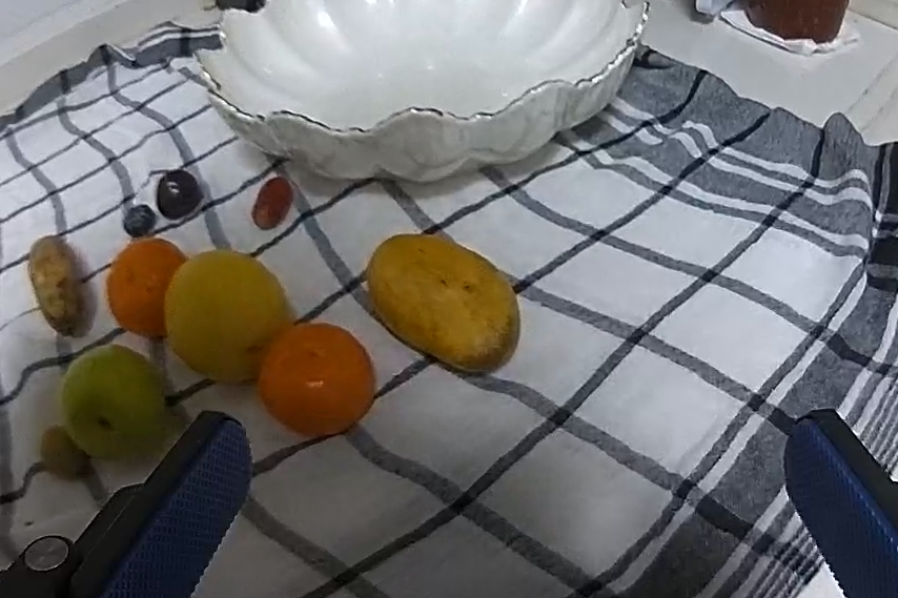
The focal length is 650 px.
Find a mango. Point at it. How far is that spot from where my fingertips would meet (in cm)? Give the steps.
Where the fingertips would meet: at (522, 403), depth ≈ 12.9 cm
Mango: at (442, 304), depth ≈ 26.0 cm
Forward = object depth − fingertip depth = 26.0 − 12.9 = 13.1 cm
Right of the fingertips ≈ -3.1 cm
Down from the fingertips ≈ -0.4 cm
Total distance = √(forward² + right² + down²) = √(13.1² + (-3.1)² + (-0.4)²) = 13.5 cm
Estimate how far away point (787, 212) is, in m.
0.34
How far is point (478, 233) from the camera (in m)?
0.34
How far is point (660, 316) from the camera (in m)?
0.29
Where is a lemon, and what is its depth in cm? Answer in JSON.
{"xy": [226, 314], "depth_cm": 24.2}
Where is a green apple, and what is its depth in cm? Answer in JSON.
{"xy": [110, 404], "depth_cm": 21.4}
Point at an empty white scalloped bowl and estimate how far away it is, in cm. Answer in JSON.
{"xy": [424, 70], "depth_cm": 47.1}
